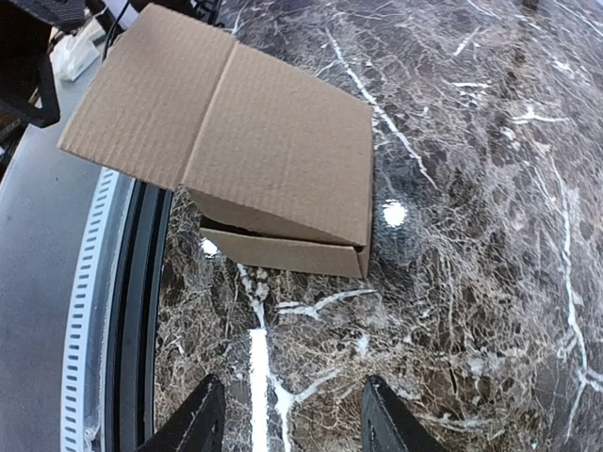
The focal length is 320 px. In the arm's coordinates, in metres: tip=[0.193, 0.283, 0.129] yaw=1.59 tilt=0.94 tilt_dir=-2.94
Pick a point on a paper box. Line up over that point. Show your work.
Paper box: at (274, 152)
Where the gripper would land: (339, 383)
Gap right in the image: about -0.013 m
Gap up in the image: about 0.110 m
Image right, in the arm's axes = (cos(yaw), sin(yaw)) = (cos(1.59), sin(1.59)) = (-0.019, 1.000)
Image up, in the arm's axes = (-sin(yaw), cos(yaw)) = (-1.000, -0.019)
Move = gap right * image right + gap up * image up = -0.013 * (-0.019, 1.000) + 0.110 * (-1.000, -0.019) = (-0.110, -0.015) m
New position = tip + move = (0.193, 0.283) + (-0.110, -0.015) = (0.083, 0.268) m
Distance to move = sqrt((-0.110)^2 + (-0.015)^2) = 0.111 m
Already lined up (within 0.02 m)? 0.111 >= 0.02, so no
